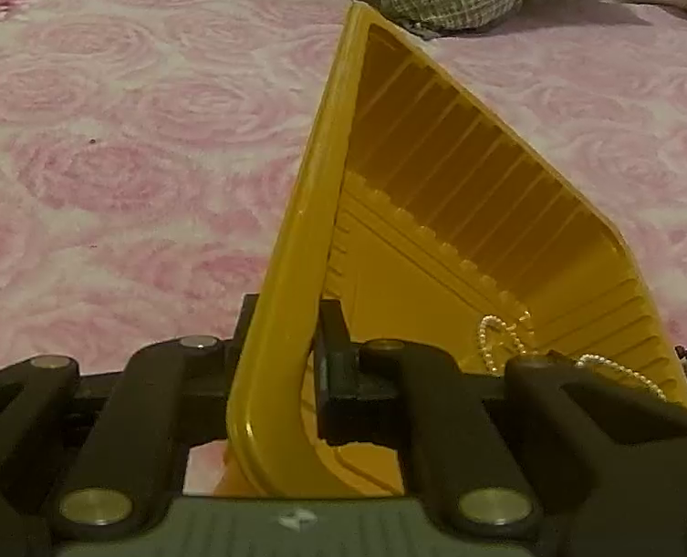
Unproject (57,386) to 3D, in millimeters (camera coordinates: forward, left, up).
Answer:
(82, 36, -15)

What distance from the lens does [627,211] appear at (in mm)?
468

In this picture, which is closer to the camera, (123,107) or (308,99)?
(123,107)

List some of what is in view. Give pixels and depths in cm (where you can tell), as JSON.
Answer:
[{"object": "thin pearl chain", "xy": [508, 330]}, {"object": "pink rose-patterned bed cover", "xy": [41, 154], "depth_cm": 40.9}, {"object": "golden plastic tray", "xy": [461, 200], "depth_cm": 35.6}]

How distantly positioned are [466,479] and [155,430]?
35 mm

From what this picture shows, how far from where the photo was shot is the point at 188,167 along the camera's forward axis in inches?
16.66

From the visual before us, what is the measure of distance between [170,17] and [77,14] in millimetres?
94

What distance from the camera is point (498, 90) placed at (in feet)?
1.94

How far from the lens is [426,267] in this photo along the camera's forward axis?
13.26 inches

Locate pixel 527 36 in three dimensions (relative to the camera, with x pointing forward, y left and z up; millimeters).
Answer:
(699, -208, 260)

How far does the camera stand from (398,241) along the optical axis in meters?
0.33

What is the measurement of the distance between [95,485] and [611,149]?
550 mm

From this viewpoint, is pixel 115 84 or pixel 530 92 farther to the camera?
pixel 530 92

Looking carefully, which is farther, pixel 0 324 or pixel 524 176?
pixel 524 176

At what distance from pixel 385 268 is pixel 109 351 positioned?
13.3 cm

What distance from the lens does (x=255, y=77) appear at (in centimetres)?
53.6

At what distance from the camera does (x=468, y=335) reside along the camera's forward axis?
32.8cm

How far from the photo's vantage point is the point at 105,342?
304mm
